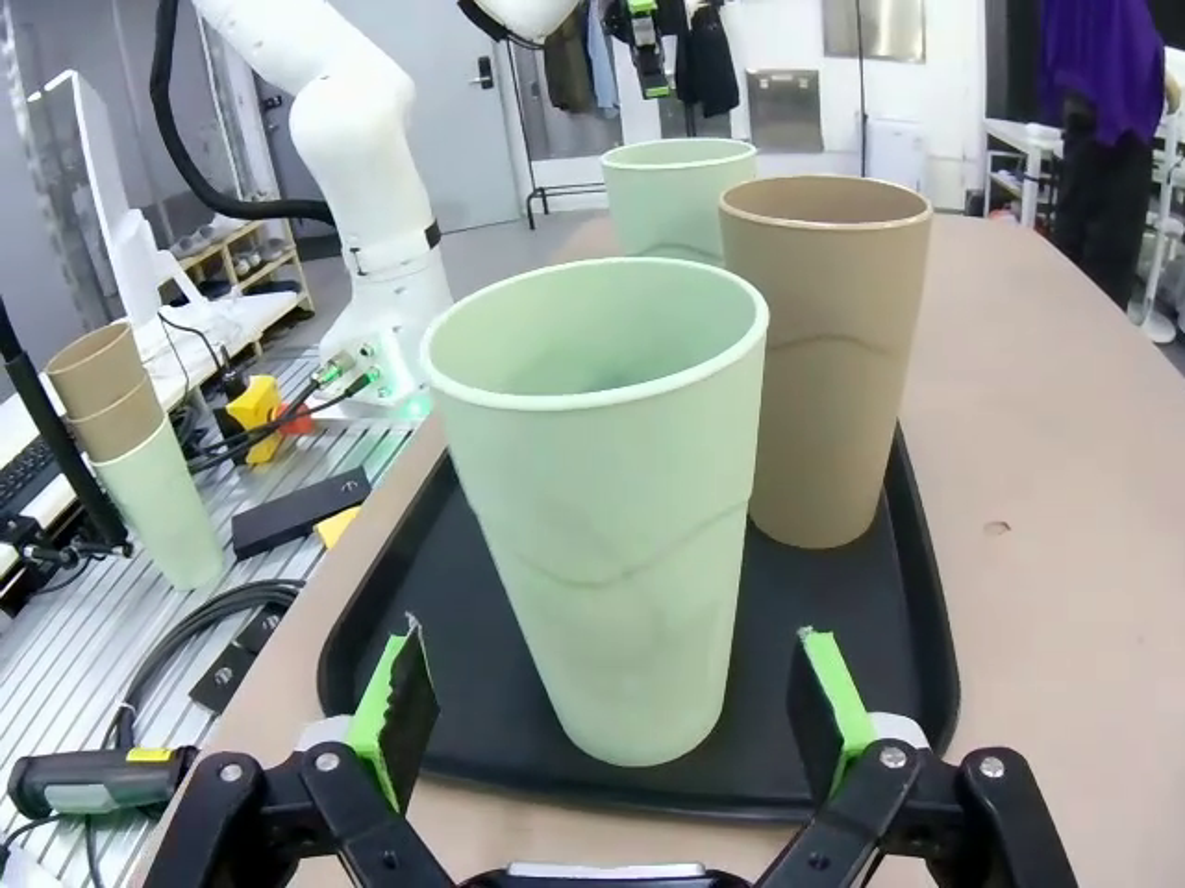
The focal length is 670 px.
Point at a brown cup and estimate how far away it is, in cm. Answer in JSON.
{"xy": [97, 369], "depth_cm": 41.6}
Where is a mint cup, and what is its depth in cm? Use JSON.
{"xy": [656, 426], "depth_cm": 13.4}
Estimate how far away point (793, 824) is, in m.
0.196
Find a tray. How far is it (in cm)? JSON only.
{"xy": [871, 591], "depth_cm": 27.8}
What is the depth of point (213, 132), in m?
2.929
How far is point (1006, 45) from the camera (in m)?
2.916
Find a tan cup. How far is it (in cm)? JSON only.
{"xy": [834, 248], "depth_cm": 21.3}
